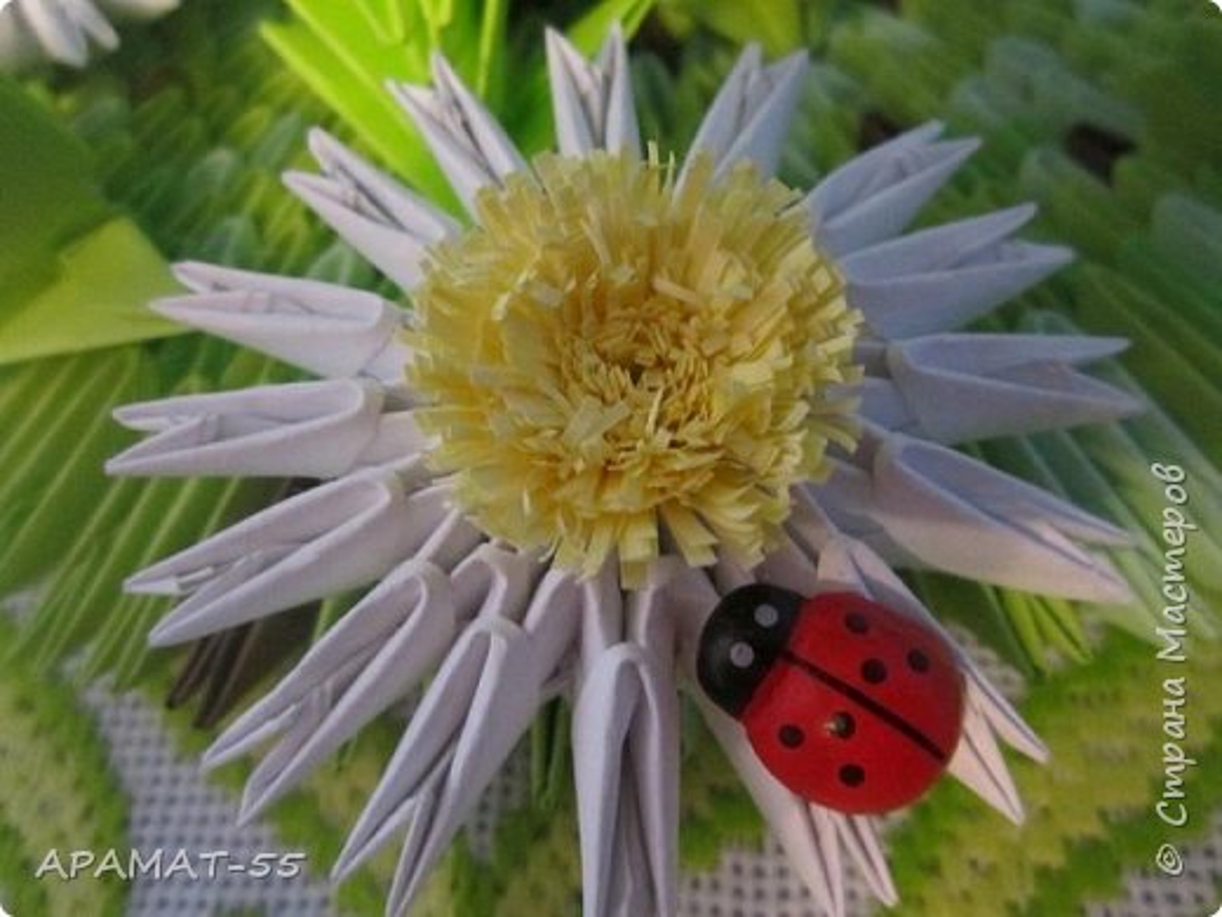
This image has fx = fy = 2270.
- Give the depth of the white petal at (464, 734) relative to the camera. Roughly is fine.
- approx. 16 centimetres
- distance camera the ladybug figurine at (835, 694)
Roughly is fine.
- approx. 16 centimetres
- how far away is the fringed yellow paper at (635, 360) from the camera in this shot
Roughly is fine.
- approx. 16 centimetres
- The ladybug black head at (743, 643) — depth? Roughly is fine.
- approx. 16 centimetres
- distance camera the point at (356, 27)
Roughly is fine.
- approx. 22 centimetres
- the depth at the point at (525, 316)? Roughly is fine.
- approx. 16 centimetres
